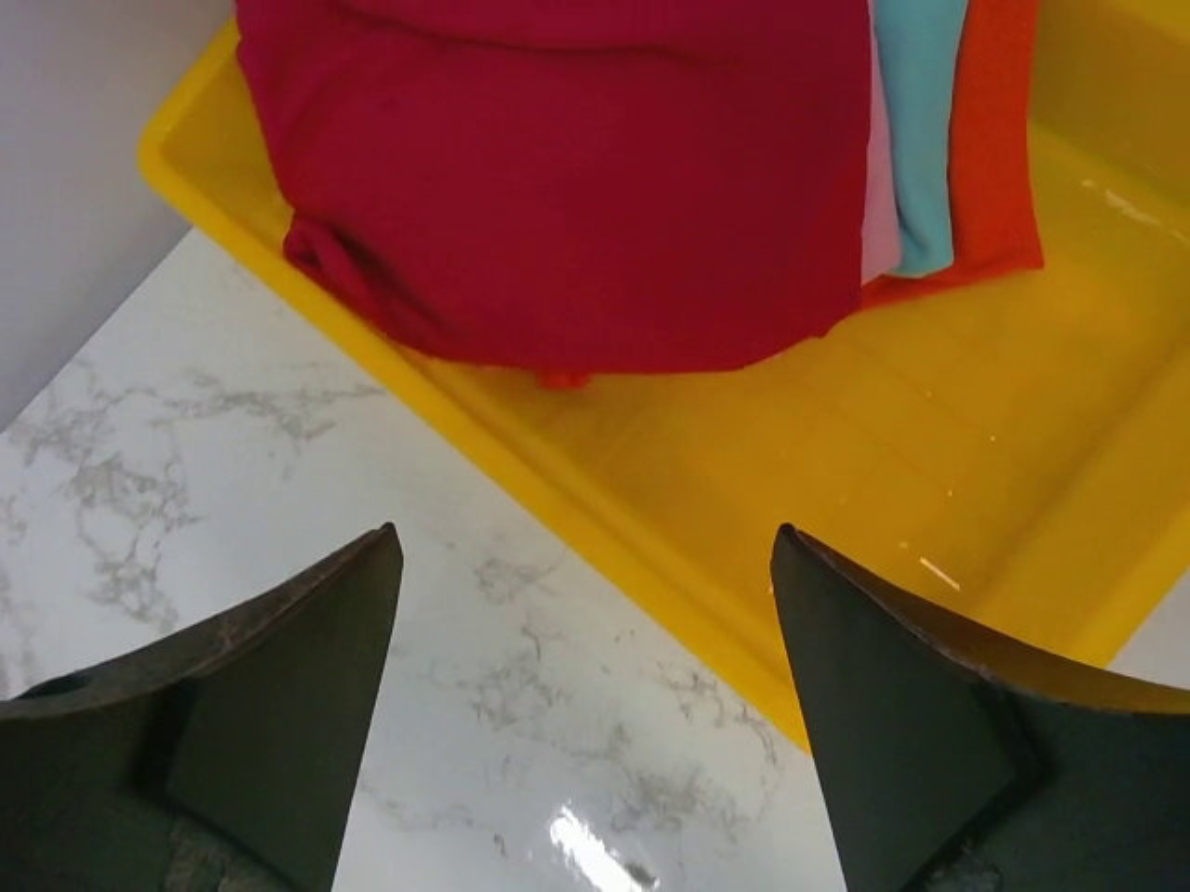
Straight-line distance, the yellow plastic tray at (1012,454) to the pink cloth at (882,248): nine centimetres.
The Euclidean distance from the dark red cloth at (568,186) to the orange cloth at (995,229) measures fifteen centimetres.
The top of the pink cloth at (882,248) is six centimetres above the table.
